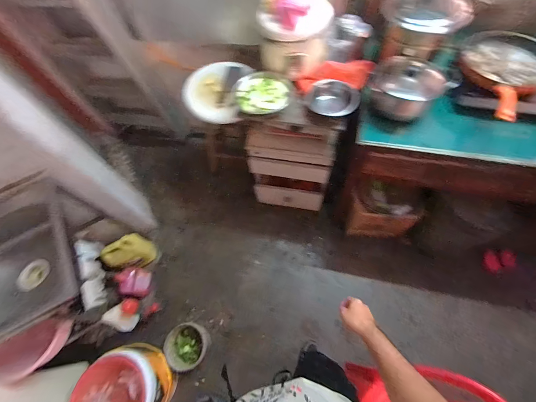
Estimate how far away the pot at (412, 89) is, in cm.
90.1
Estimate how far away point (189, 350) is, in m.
1.220
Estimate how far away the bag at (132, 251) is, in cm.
142.9
